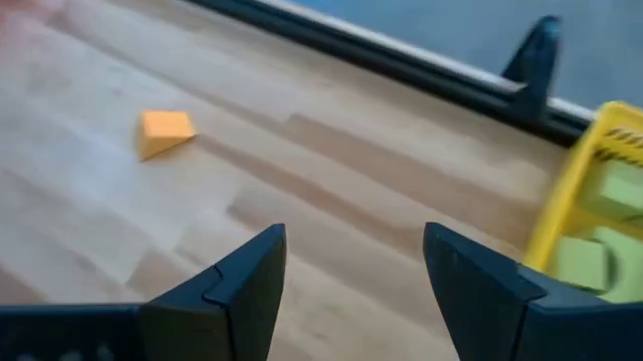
When adding a border on one side to centre the yellow tray @ [592, 191], which side gets the border, right or left?

right

If a crop mistakenly cut the part of the yellow tray @ [592, 191] out of the photo, which half was removed, left or right?

right

Going to the black frame rail @ [402, 62] and then back again, does the gripper move leftward first, in the camera's view?

no

